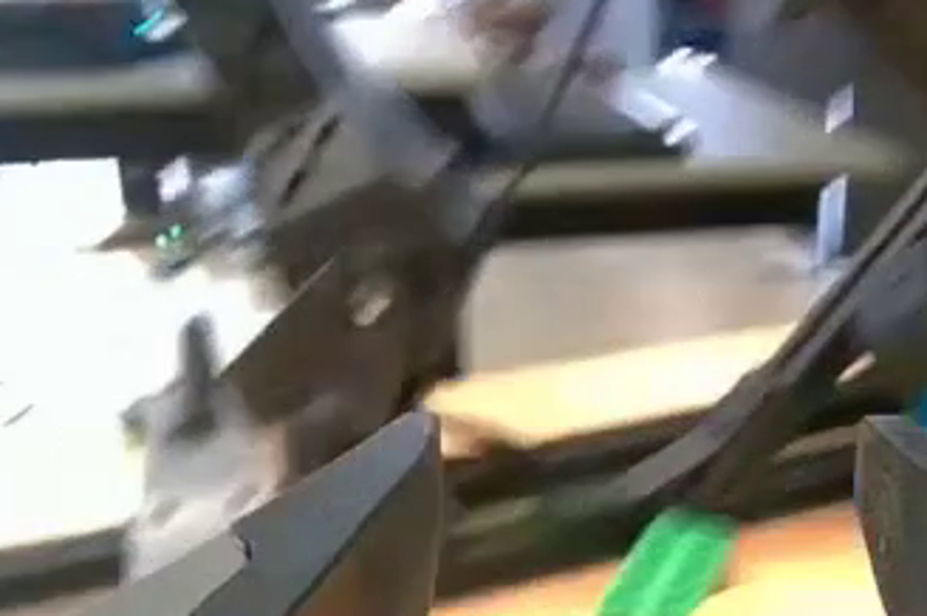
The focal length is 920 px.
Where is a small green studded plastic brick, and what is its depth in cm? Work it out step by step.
Position in the image: (676, 566)
Endpoints: (630, 553), (706, 597)
Size in the image = sqrt((706 - 630)^2 + (597 - 553)^2) = 88 px
Real size ≈ 3.0 cm
Depth = focal length * real size / size in the image = 920 * 3.0 / 88 = 31.4 cm
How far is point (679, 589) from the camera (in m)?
0.314
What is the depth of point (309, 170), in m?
0.273
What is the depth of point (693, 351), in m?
0.512
